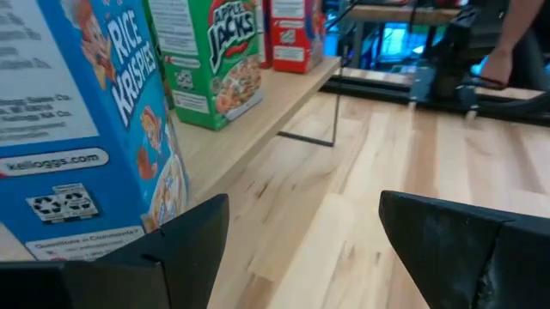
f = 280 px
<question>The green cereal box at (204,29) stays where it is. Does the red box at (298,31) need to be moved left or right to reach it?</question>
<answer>Left.</answer>
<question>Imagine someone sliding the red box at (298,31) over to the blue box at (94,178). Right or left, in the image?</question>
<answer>Left.</answer>
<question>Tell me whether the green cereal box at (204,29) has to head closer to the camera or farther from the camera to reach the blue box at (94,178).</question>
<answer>Closer.</answer>
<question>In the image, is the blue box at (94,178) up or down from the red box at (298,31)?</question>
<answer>Down.</answer>
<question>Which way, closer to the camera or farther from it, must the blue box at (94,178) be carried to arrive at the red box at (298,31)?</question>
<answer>Farther.</answer>
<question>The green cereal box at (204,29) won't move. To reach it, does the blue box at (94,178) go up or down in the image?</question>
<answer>Up.</answer>
